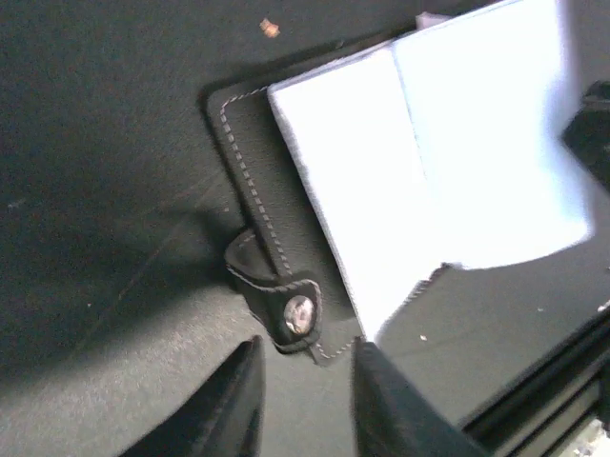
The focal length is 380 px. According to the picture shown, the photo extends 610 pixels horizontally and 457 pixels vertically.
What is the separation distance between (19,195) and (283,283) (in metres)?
0.066

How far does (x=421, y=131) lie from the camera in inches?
5.44

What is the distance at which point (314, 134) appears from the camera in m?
0.115

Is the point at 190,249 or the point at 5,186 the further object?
the point at 190,249

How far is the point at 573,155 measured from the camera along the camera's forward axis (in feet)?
0.446

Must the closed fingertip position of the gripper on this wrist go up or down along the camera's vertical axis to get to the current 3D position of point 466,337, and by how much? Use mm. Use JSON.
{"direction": "down", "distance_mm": 23}

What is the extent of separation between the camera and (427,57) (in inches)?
5.16

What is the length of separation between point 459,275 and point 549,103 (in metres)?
0.085

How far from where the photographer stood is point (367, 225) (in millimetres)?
132

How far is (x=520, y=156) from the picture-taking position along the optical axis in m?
0.136

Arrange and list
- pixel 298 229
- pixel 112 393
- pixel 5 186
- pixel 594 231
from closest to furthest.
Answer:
1. pixel 5 186
2. pixel 112 393
3. pixel 298 229
4. pixel 594 231

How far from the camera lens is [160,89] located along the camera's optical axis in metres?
0.100

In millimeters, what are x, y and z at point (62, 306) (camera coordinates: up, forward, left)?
(-20, 97, 64)

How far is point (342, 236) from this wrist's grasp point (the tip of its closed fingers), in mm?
46

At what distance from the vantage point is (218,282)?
0.389ft

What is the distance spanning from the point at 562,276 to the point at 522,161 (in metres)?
0.146

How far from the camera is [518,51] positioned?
13.7cm

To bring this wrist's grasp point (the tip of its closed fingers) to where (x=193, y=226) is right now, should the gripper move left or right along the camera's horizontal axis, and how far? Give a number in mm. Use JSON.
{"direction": "left", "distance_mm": 34}

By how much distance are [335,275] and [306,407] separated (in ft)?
0.178

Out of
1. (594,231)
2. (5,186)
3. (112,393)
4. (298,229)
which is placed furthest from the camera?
(594,231)

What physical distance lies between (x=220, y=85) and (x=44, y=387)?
0.095m

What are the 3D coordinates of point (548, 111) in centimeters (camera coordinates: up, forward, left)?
(4.3, 13.4, -8.8)

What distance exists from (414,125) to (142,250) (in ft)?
0.335

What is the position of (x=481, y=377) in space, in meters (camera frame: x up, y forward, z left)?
(-0.083, 0.210, -0.100)

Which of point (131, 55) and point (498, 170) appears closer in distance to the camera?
point (131, 55)

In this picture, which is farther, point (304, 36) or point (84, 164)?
point (304, 36)

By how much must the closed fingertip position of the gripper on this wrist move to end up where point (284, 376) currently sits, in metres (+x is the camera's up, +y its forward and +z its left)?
(-0.021, 0.042, 0.009)
